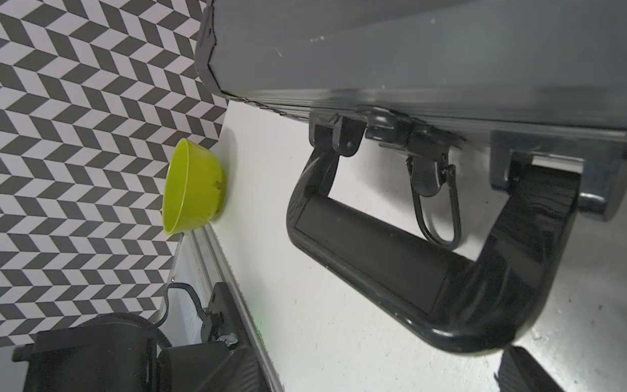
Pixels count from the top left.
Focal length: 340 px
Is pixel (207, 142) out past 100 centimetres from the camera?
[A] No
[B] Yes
A
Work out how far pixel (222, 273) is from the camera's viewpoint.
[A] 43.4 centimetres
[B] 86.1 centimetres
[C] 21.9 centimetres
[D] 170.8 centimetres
A
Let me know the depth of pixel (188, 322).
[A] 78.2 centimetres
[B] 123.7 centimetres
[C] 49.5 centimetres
C
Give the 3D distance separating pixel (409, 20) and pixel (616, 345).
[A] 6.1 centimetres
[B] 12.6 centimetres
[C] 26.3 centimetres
B
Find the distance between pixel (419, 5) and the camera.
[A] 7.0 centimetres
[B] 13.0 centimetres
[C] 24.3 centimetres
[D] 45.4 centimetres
A
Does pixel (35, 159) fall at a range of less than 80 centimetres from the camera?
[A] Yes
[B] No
A
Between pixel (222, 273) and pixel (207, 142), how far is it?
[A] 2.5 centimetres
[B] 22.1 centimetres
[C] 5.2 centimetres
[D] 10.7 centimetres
B
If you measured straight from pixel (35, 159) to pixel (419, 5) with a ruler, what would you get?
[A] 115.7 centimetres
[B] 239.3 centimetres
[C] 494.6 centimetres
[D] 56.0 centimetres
D
